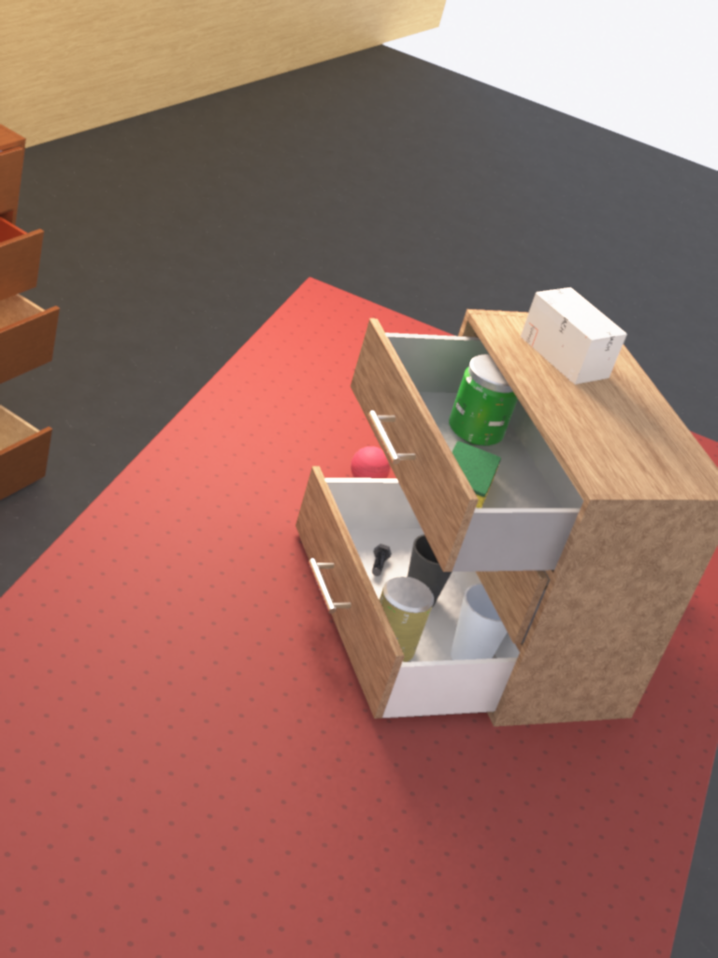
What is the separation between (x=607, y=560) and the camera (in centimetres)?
194.8

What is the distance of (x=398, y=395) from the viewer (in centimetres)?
202.6

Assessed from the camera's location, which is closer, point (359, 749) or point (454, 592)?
point (359, 749)

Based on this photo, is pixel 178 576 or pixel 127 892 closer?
pixel 127 892

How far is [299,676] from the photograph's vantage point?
2.083 m

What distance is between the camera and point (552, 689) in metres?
2.086

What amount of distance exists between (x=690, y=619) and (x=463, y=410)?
1.919 feet

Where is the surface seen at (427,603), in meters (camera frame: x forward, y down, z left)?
(2.082, 0.175, -0.096)

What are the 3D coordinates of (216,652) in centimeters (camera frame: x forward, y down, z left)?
(208.1, 24.3, 19.9)

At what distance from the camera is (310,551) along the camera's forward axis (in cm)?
226.8

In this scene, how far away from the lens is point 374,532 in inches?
93.20

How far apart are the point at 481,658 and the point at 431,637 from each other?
9.3 centimetres

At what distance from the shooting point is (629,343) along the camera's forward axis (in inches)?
198.64

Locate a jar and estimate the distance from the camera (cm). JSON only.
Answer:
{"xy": [482, 403], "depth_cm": 209.9}

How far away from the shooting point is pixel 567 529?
191.4 cm

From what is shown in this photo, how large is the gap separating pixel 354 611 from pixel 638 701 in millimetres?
439

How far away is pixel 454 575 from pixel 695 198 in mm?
4313

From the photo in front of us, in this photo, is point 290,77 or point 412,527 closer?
point 412,527

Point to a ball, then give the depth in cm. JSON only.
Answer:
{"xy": [369, 464], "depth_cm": 244.4}
